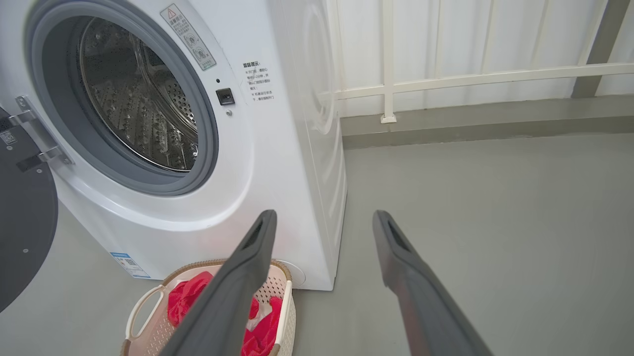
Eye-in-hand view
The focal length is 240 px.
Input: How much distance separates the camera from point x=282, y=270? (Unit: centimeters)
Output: 47.3
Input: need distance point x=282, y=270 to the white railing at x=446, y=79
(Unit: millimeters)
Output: 1073
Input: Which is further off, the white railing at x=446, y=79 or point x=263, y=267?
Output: white railing at x=446, y=79
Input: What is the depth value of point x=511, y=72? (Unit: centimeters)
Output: 100.4
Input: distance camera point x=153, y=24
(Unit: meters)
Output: 0.302
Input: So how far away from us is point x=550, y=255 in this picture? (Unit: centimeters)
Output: 52.5
